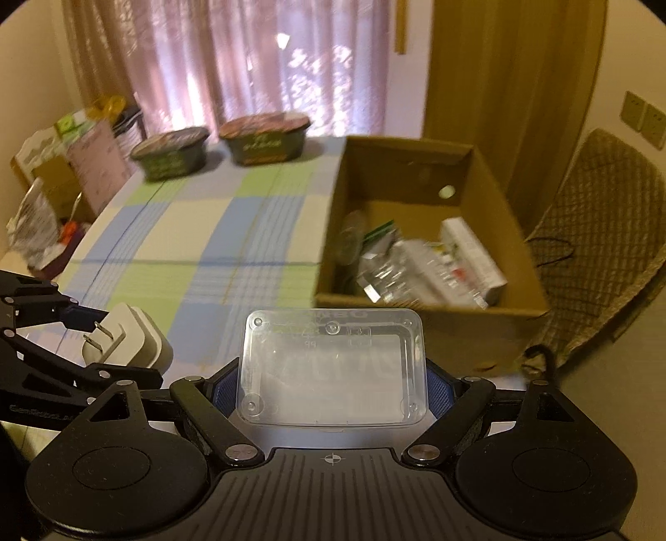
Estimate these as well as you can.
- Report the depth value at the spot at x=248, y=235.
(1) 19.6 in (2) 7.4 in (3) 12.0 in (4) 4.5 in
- (1)
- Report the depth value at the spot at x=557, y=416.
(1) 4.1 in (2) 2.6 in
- (2)
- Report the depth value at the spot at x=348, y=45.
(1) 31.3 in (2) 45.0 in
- (2)
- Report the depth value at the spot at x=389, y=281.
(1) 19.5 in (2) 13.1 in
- (2)
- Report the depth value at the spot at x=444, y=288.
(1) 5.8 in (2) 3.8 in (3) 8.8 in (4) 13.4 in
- (4)
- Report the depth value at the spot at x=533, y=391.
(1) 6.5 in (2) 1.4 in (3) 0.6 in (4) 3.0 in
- (4)
